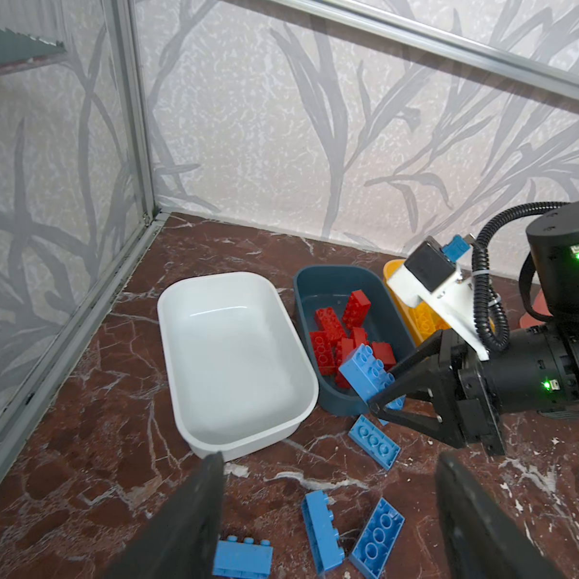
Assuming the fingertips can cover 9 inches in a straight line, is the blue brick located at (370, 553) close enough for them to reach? no
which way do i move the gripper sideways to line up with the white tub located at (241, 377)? left
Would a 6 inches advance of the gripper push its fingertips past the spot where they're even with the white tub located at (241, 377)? no
